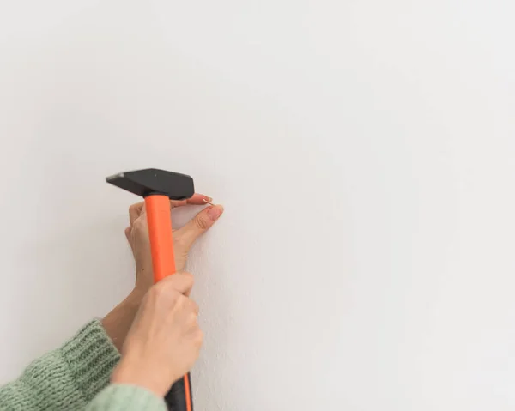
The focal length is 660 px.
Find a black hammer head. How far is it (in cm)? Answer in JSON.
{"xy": [154, 183], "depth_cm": 78.5}
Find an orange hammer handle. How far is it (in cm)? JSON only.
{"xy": [160, 236], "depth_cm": 78.9}
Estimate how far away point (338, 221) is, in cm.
79.4
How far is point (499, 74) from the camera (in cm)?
73.7
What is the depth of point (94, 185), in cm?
95.7
